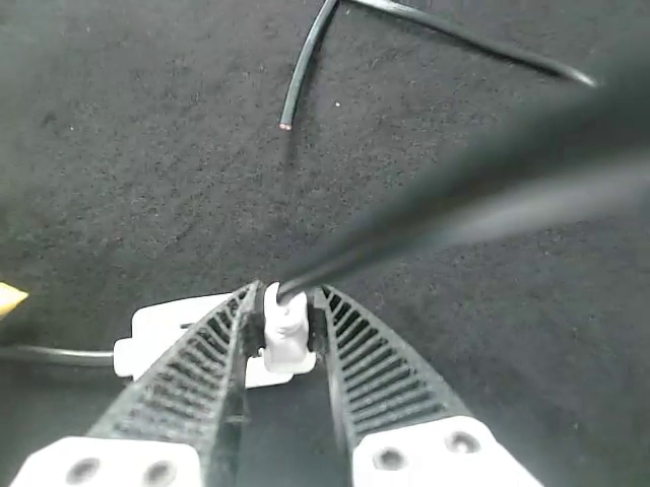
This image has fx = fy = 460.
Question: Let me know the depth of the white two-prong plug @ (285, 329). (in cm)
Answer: Estimated at 12.1 cm.

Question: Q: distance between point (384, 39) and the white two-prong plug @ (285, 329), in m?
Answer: My estimate is 0.161 m.

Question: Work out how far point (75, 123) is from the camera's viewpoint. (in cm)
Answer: I'd say 20.1 cm.

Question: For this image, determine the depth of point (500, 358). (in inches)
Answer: Depth: 6.7 in.

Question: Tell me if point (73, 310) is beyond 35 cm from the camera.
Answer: no

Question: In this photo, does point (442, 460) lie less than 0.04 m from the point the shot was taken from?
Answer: no

